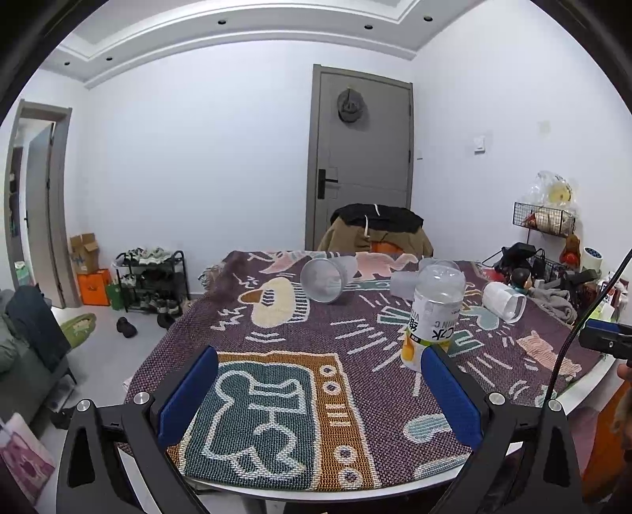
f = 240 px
[INFO] viewer distance to the spot at (160,165): 1.54 m
[INFO] viewer distance to the spot at (361,146): 1.74 m
[INFO] viewer distance to the spot at (311,427): 0.20 m
[INFO] viewer distance to the spot at (260,331): 0.36 m
[INFO] viewer distance to the spot at (359,92): 1.57 m
